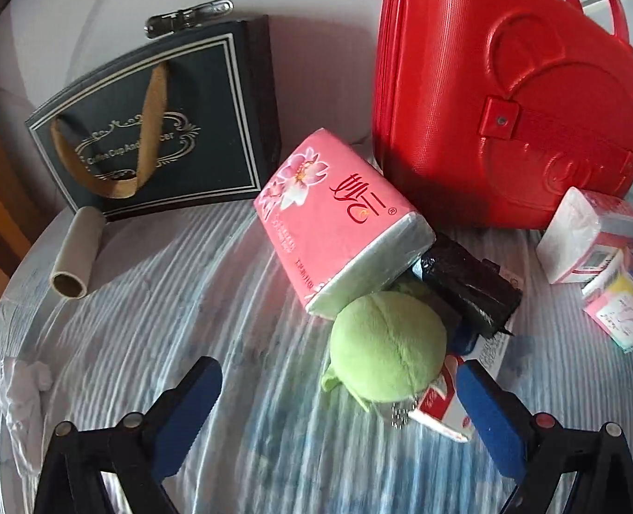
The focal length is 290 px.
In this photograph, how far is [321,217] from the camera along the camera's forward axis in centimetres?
16.8

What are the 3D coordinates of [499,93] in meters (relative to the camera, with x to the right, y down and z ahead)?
(0.101, -0.096, 0.117)

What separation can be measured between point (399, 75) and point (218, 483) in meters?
0.274

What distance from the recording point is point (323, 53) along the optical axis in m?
0.241

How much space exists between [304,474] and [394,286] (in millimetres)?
126

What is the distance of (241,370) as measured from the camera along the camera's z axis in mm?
168

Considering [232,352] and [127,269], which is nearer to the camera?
[232,352]

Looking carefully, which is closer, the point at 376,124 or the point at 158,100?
the point at 158,100

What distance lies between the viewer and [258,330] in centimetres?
18.6

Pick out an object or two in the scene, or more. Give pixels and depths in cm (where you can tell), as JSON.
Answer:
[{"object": "green plush ball", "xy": [387, 348], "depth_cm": 13.3}, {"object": "crumpled white tissue", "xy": [23, 391]}, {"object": "cardboard tube", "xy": [75, 257]}, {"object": "pink tissue pack", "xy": [337, 216], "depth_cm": 16.1}, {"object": "dark gift bag", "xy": [150, 132], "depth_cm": 18.4}, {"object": "red-and-white box", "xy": [443, 402], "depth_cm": 12.8}]

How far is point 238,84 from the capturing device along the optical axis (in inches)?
7.15

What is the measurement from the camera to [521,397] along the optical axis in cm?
13.8

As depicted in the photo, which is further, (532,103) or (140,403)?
(140,403)

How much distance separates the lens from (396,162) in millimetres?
191

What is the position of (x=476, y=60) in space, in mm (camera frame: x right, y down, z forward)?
(81, -107, 106)

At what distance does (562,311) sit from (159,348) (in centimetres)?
32.7

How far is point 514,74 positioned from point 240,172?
229 mm

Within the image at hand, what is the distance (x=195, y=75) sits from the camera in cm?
16.7
